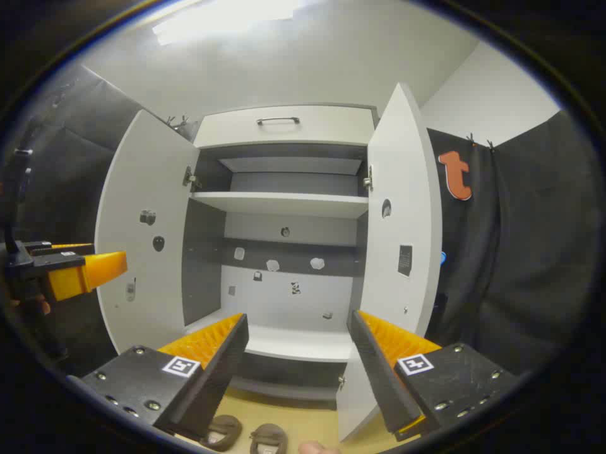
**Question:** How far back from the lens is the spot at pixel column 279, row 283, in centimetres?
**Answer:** About 73.1 cm.

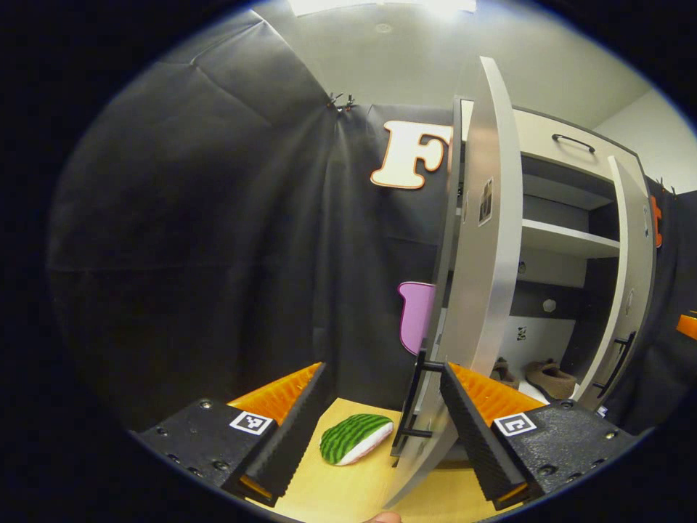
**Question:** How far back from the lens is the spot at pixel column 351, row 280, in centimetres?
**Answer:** About 73.5 cm.

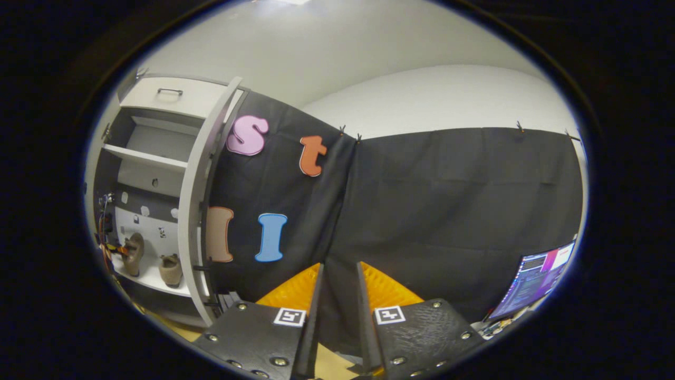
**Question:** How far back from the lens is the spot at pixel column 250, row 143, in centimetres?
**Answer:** About 72.5 cm.

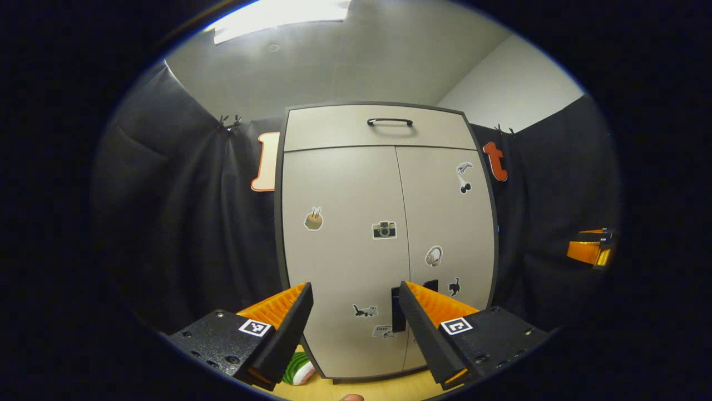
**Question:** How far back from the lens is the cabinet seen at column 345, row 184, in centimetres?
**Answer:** About 34.2 cm.

